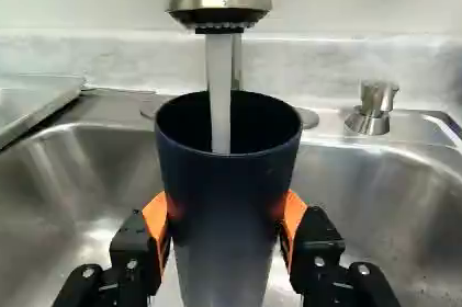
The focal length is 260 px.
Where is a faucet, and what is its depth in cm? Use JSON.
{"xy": [370, 117], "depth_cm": 33.0}
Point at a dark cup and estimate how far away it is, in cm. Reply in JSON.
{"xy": [224, 197], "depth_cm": 11.2}
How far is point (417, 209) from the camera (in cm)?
29.7
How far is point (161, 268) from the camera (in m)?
0.143
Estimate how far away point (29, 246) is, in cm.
35.9
